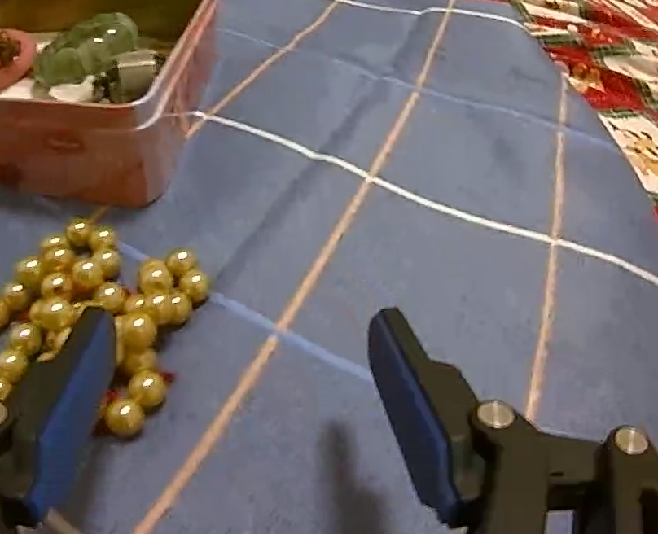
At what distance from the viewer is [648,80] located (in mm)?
338

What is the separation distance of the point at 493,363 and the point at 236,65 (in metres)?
0.22

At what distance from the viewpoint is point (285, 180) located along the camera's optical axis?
0.711 feet

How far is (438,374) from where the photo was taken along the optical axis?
95mm

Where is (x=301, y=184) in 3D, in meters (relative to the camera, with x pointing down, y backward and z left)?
(-0.036, -0.216, 0.012)

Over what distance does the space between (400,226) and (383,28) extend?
18.9cm

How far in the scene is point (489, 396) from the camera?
6.22 inches

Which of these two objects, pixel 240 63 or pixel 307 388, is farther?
pixel 240 63

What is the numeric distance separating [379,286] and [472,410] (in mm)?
103

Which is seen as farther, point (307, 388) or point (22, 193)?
point (22, 193)

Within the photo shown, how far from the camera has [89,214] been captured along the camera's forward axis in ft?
0.61

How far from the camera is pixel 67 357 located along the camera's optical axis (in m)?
0.09

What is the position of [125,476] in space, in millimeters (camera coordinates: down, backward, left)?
(62, -126, 54)

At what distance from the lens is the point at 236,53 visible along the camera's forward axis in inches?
11.23

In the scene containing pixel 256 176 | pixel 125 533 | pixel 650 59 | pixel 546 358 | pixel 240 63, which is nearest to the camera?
pixel 125 533

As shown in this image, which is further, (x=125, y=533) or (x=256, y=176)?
(x=256, y=176)

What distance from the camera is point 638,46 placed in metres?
0.39

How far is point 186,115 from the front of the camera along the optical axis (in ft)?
0.73

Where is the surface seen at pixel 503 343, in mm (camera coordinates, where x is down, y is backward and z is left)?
(29, -172, -64)

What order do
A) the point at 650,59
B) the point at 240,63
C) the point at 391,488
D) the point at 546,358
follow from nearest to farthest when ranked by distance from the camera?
the point at 391,488
the point at 546,358
the point at 240,63
the point at 650,59

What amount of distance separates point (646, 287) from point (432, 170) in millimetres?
119

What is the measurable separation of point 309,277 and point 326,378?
4.1cm

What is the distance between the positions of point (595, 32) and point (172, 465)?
0.47 metres
